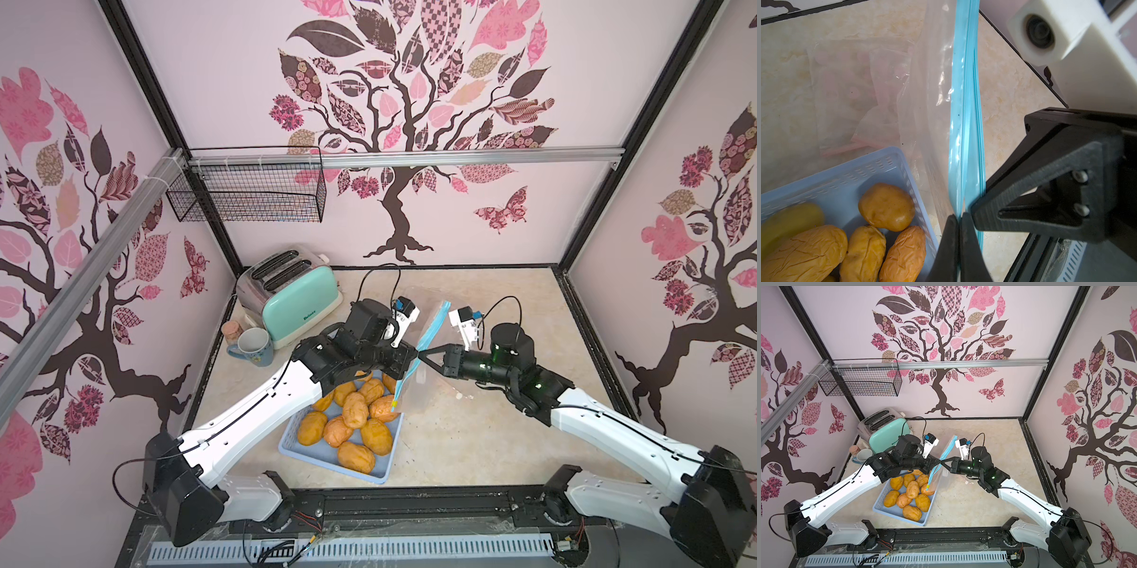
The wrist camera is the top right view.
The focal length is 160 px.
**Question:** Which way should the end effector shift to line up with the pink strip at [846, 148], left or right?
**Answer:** Hmm, left.

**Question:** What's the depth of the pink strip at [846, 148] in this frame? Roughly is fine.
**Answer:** Its depth is about 298 millimeters.

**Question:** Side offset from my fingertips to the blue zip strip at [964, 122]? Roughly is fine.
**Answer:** It comes to 4 millimeters to the right.

